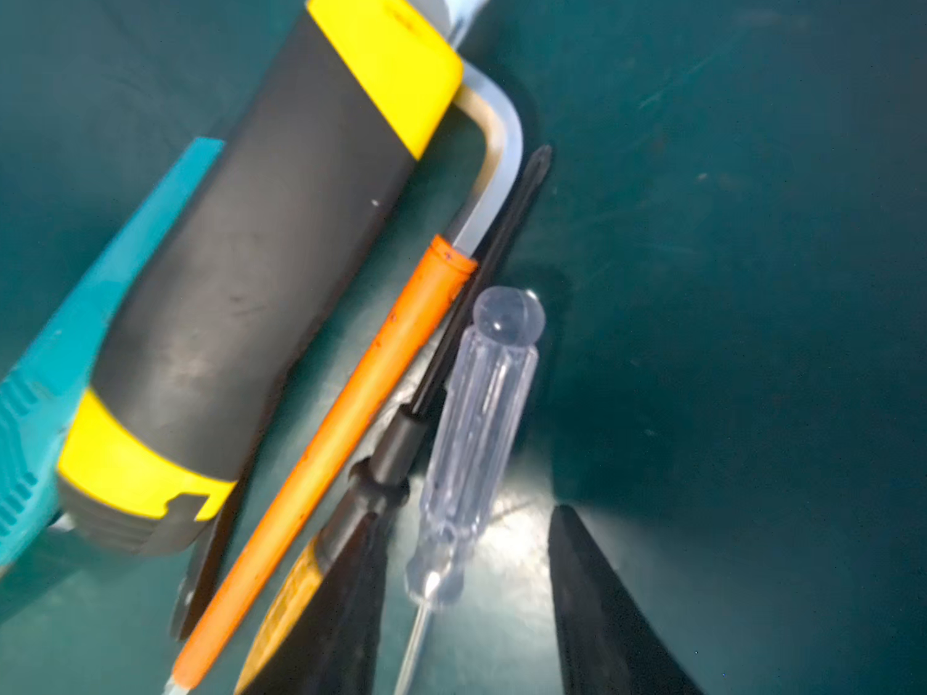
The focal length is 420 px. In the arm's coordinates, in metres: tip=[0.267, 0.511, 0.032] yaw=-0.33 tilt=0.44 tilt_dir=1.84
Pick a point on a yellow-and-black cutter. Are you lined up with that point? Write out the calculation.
Yellow-and-black cutter: at (253, 267)
Where the gripper would land: (452, 542)
Error right in the image ≈ -0.037 m
Error up in the image ≈ 0.059 m
Image right, in the arm's axes = (cos(yaw), sin(yaw)) = (cos(-0.33), sin(-0.33)) = (0.946, -0.324)
Image up, in the arm's axes = (-sin(yaw), cos(yaw)) = (0.324, 0.946)
Move = error right × image right + error up × image up = -0.037 × (0.946, -0.324) + 0.059 × (0.324, 0.946) = (-0.016, 0.068) m
New position = tip + move = (0.267, 0.511) + (-0.016, 0.068) = (0.251, 0.579) m
Distance to move = √((-0.016)² + 0.068²) = 0.070 m
Lined up (within 0.02 m)? 0.070 ≥ 0.02, so no
